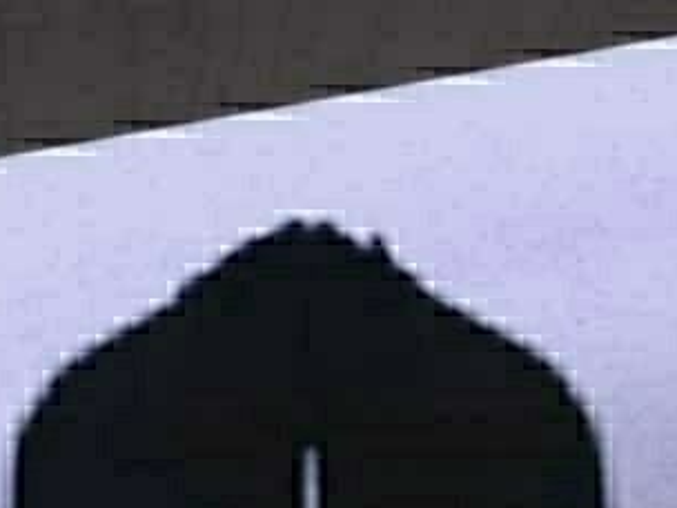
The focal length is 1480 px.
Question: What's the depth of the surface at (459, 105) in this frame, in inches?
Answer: 28 inches

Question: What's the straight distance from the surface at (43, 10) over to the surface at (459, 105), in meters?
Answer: 0.49 meters

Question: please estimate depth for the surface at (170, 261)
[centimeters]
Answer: 63 centimeters

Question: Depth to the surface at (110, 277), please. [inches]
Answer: 24 inches

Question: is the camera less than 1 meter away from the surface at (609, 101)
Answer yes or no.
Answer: Yes

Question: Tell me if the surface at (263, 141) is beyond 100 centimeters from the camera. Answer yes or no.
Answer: No

